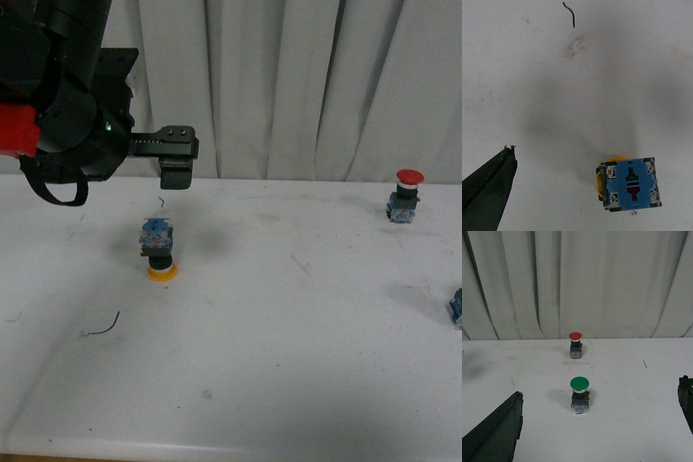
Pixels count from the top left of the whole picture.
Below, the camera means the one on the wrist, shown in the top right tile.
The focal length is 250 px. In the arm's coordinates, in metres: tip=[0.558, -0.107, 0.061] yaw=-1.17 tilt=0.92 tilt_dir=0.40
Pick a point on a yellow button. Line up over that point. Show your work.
Yellow button: at (633, 184)
Going straight down, the gripper lands at: (603, 169)
Gap right in the picture ≈ 0.019 m
Gap up in the picture ≈ -0.009 m
Picture right, in the arm's axes = (cos(yaw), sin(yaw)) = (cos(-1.17), sin(-1.17)) = (0.390, -0.921)
Picture up, in the arm's axes = (-sin(yaw), cos(yaw)) = (0.921, 0.390)
Move = gap right × picture right + gap up × picture up = 0.019 × (0.390, -0.921) + (-0.009) × (0.921, 0.390) = (-0.001, -0.021) m
New position = tip + move = (0.558, -0.107) + (-0.001, -0.021) = (0.557, -0.128) m
Length of the move = √((-0.001)² + (-0.021)²) = 0.021 m
Lined up to begin with (within 0.02 m)? 0.021 ≥ 0.02, so no
